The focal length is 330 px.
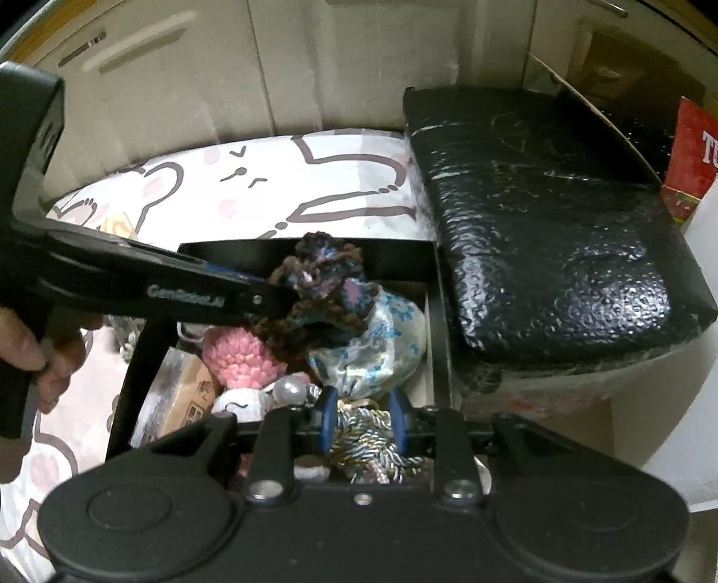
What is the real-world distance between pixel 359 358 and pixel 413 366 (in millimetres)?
40

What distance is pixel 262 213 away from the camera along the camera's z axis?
1.126ft

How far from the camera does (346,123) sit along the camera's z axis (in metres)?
0.420

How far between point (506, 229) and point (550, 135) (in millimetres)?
157

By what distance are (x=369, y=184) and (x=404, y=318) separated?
19.7 centimetres

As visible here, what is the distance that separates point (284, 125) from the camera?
16.52 inches

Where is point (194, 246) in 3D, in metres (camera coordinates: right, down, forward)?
(-0.133, -0.050, 0.232)

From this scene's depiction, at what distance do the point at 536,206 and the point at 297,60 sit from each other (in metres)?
0.342

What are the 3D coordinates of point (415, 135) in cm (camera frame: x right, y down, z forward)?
(4.9, -17.3, 29.5)

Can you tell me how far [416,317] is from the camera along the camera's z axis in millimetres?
248

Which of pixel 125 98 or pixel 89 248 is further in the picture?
pixel 125 98

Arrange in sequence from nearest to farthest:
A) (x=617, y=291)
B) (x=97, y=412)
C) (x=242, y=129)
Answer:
(x=617, y=291) → (x=97, y=412) → (x=242, y=129)

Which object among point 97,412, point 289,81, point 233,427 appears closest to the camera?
point 233,427

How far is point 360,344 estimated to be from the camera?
0.703 feet

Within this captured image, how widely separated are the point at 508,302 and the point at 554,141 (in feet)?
0.658

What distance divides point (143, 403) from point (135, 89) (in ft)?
1.512

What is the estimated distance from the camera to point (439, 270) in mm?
209

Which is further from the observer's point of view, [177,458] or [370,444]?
[370,444]

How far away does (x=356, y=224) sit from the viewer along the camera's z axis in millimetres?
326

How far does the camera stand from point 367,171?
375 mm

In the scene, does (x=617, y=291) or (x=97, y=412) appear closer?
(x=617, y=291)

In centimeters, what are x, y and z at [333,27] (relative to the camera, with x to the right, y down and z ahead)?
(-4.0, -34.2, 29.3)

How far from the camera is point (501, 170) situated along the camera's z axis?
242mm
